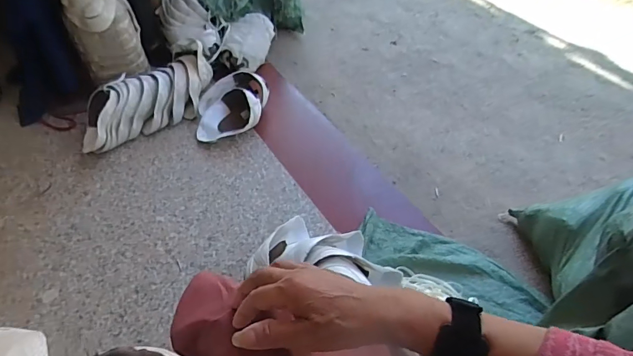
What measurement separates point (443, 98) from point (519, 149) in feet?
1.112

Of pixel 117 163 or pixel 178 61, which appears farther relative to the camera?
pixel 178 61

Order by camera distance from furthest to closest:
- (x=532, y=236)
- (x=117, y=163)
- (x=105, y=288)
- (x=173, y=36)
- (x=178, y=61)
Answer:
(x=173, y=36), (x=178, y=61), (x=117, y=163), (x=532, y=236), (x=105, y=288)

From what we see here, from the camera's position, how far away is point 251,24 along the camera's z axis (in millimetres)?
1534

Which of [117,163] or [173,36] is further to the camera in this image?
[173,36]

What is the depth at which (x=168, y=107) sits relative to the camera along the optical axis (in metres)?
1.265

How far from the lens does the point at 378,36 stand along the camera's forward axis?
1916 mm

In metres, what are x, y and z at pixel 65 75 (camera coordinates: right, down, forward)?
(-0.805, -0.331, 1.313)

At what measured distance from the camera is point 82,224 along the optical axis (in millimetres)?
1040

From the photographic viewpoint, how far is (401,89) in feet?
5.242

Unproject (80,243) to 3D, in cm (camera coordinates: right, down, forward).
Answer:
(-57.7, 16.0, 99.6)

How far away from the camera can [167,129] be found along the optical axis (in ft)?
4.217

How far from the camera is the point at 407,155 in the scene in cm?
126.9

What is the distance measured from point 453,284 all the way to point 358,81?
94.0 cm

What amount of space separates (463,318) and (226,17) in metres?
1.496

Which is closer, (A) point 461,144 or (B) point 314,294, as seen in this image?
(B) point 314,294

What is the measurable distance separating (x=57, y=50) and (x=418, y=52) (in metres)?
1.400

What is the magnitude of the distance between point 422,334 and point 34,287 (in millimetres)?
943

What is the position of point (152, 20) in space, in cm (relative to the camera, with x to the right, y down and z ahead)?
(-60.9, -58.7, 152.7)

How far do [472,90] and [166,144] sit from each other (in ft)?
3.977

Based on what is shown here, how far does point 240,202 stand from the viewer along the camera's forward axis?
108.9 centimetres

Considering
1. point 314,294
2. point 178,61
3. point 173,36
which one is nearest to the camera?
point 314,294

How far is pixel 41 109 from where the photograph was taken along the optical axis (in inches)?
52.12
